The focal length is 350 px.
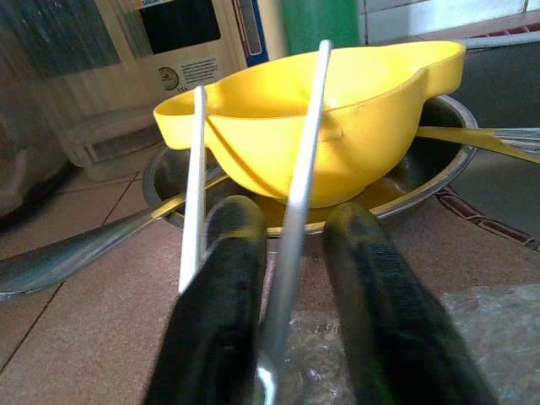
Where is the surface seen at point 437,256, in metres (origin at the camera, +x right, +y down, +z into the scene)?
(0.065, 0.021, 0.135)

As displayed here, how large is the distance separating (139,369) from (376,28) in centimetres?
45.7

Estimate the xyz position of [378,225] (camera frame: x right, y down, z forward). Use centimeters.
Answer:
(2.6, 0.6, 8.6)

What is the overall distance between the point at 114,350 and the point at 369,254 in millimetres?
109

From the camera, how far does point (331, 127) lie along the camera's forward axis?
0.124 metres

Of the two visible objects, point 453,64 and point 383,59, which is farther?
point 383,59

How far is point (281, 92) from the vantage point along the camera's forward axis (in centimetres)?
21.1

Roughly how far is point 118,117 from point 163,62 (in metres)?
0.065

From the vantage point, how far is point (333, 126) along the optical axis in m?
0.124

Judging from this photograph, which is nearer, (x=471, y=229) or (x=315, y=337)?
(x=315, y=337)

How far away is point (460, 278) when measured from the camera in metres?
0.124

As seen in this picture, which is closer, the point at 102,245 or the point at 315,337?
the point at 315,337

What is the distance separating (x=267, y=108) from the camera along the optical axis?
0.209 metres

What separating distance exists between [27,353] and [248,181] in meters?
0.115

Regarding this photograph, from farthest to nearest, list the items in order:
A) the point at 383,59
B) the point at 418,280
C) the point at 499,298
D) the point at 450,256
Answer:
the point at 383,59 → the point at 450,256 → the point at 499,298 → the point at 418,280

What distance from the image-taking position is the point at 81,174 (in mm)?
272

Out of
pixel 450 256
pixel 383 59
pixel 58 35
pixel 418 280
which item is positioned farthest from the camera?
pixel 58 35

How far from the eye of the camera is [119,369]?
122 mm

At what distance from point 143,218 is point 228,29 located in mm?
182

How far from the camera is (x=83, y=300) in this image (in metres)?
0.155

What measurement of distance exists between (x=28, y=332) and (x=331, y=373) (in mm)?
133

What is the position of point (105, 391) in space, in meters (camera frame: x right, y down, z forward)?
(-0.058, 0.065, 0.117)

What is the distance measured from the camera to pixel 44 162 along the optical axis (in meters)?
0.241
